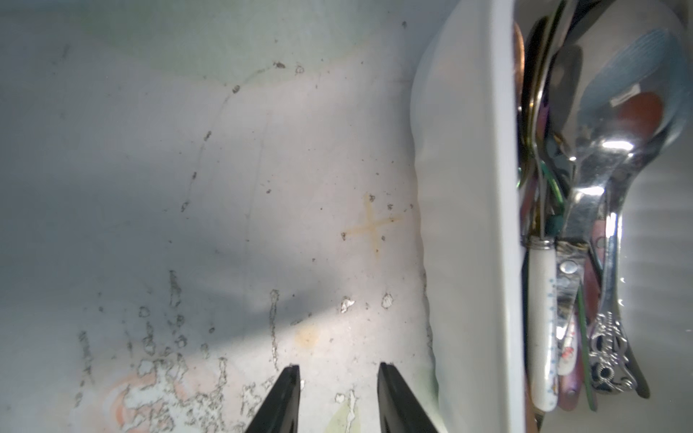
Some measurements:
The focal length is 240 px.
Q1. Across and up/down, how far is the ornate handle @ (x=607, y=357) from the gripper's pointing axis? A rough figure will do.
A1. 15 cm right, then 4 cm down.

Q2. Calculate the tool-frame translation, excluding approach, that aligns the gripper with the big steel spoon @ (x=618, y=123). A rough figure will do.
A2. 11 cm right, then 8 cm up.

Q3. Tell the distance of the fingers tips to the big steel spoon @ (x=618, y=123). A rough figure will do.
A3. 14 cm.

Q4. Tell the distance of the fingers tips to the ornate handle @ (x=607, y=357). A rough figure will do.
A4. 16 cm.

